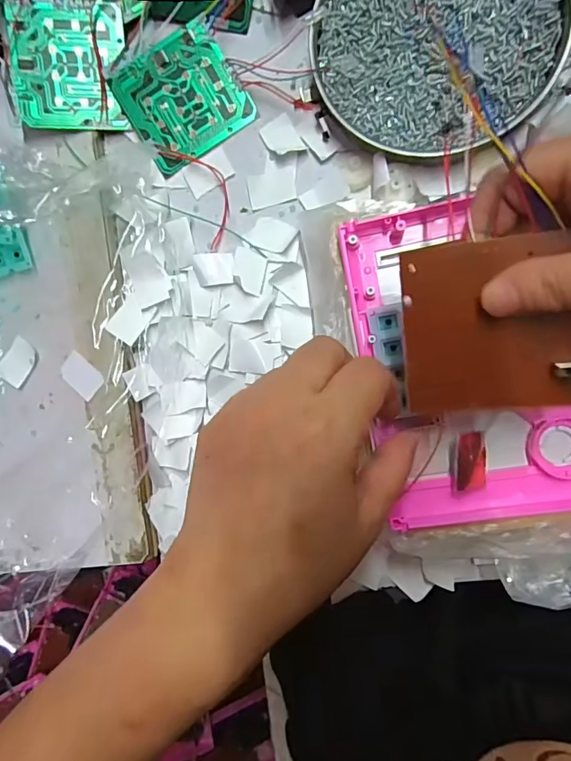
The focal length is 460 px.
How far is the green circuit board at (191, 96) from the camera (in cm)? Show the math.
Edge pixels: (139, 41), (208, 152)
Actual size ≈ 8.2 cm
Size in the image = √((208 − 139)² + (152 − 41)²) = 131 px
Distance from the camera = focal length × actual size ÷ size in the image = 460 × 8.2 ÷ 131 = 28.8 cm
